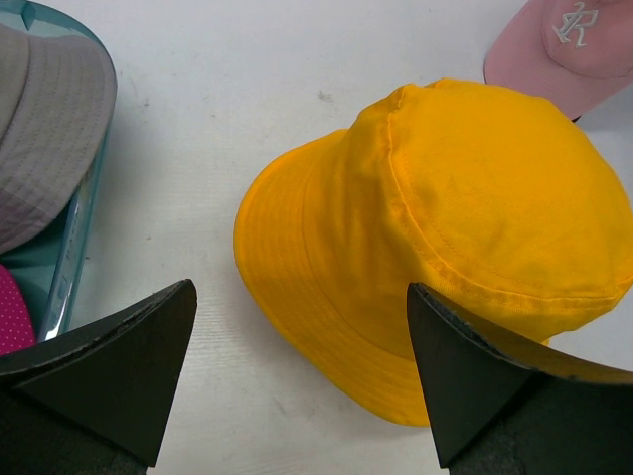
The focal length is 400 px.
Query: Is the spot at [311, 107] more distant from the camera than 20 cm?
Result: yes
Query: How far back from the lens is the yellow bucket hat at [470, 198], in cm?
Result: 16.6
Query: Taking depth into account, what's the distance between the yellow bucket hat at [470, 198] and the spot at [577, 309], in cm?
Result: 6.9
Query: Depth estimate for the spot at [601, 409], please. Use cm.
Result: 4.8
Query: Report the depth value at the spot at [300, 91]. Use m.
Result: 0.453
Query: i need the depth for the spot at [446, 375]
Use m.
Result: 0.105
